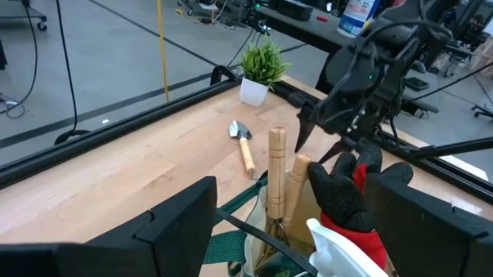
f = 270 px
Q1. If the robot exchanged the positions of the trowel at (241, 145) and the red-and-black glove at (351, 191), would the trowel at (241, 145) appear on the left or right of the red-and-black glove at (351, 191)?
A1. right

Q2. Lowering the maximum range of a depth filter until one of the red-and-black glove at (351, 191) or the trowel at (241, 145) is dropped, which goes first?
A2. the trowel

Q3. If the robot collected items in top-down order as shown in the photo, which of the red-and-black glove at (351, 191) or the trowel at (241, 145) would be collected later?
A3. the red-and-black glove

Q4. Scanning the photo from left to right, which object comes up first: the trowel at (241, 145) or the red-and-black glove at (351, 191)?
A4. the trowel

